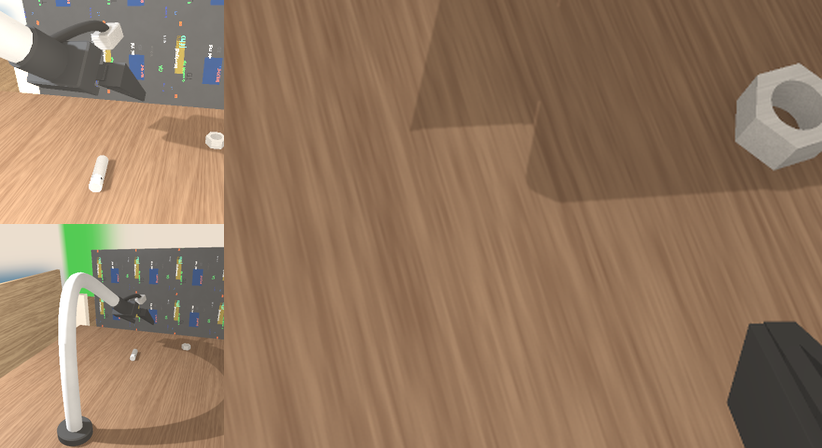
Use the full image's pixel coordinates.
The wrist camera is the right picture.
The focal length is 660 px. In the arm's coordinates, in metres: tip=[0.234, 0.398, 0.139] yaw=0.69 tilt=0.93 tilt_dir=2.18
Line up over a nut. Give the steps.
Nut: pixel (798, 104)
Where the gripper would land if lowered vertically: (414, 442)
Error right in the image ~ 0.143 m
Error up in the image ~ 0.129 m
Image right, in the arm's axes = (cos(yaw), sin(yaw)) = (cos(0.69), sin(0.69)) = (0.771, 0.637)
Image up, in the arm's axes = (-sin(yaw), cos(yaw)) = (-0.637, 0.771)
Move = error right * image right + error up * image up = 0.143 * (0.771, 0.637) + 0.129 * (-0.637, 0.771) = (0.028, 0.191) m
Target = tip + move = (0.234, 0.398) + (0.028, 0.191) = (0.262, 0.589) m
Length of the move = sqrt(0.028**2 + 0.191**2) = 0.193 m
Lined up to begin with (within 0.02 m)? 0.193 >= 0.02, so no
